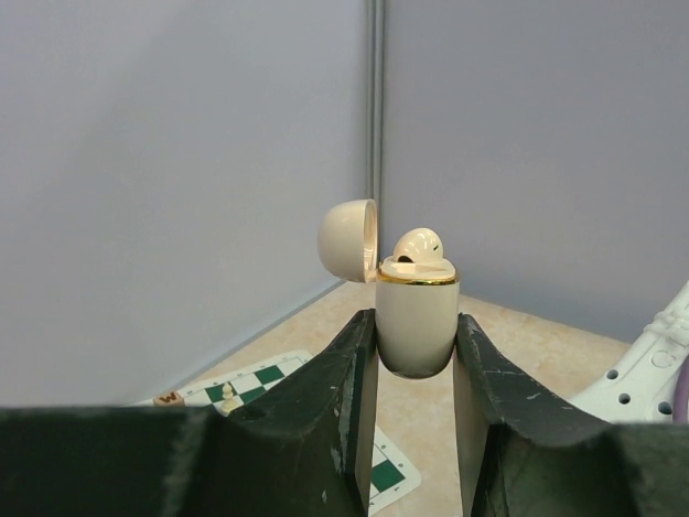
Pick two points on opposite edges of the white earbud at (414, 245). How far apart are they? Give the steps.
Real size ≈ 1.3 cm
Opposite edges: (396, 245), (442, 245)
Size in the image = 442 − 396 = 46 px
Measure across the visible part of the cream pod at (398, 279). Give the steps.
Real size ≈ 4.8 cm
Opposite edges: (351, 202), (448, 361)
Size in the image = √((448 − 351)² + (361 − 202)²) = 186 px
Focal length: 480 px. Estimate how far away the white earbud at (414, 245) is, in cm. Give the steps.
Depth = focal length × real size / size in the image = 480 × 1.3 / 46 = 13.6 cm
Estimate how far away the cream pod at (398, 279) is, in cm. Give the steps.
Depth = focal length × real size / size in the image = 480 × 4.8 / 186 = 12.4 cm
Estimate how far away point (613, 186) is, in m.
0.843
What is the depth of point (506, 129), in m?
0.901
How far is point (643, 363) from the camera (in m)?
0.293
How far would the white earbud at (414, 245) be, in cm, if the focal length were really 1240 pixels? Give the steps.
Depth = focal length × real size / size in the image = 1240 × 1.3 / 46 = 35.0 cm
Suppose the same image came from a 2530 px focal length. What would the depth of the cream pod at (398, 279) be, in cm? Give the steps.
Depth = focal length × real size / size in the image = 2530 × 4.8 / 186 = 65.3 cm
